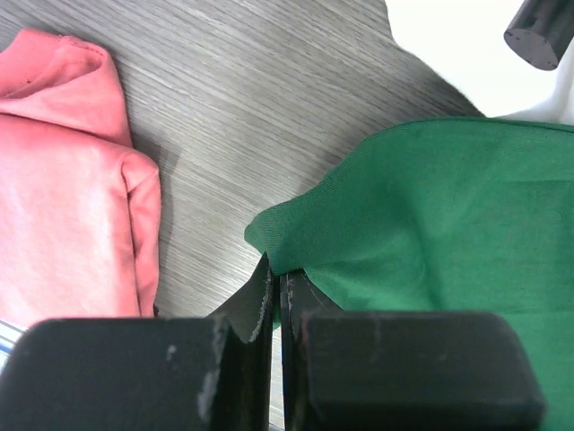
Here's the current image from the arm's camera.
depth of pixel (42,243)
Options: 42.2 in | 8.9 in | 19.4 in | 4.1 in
8.9 in
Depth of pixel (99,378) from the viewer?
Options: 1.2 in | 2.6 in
1.2 in
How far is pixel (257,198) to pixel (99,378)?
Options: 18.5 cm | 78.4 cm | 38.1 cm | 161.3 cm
18.5 cm
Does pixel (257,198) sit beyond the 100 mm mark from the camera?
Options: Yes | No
Yes
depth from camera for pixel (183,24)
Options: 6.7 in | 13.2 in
6.7 in
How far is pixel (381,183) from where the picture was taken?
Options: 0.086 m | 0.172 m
0.172 m
